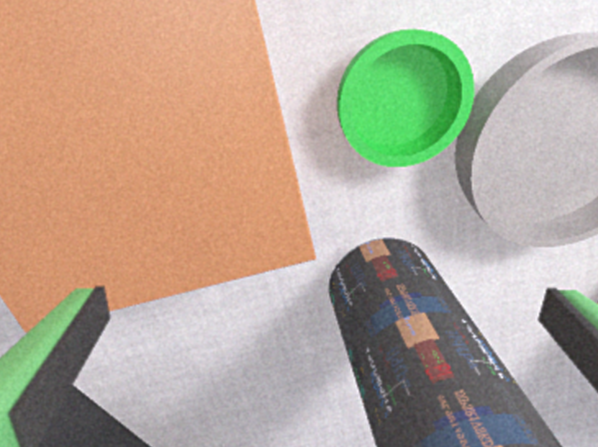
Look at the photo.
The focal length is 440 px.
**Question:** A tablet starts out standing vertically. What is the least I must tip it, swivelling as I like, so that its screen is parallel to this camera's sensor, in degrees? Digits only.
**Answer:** 60

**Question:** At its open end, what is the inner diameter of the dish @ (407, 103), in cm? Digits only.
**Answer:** 4.4

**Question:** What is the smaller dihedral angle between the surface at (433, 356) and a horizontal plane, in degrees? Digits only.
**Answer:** 90

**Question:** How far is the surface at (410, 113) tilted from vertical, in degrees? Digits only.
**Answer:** 90

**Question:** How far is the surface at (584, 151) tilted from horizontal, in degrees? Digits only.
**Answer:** 0

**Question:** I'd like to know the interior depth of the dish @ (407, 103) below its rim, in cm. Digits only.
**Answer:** 1.1

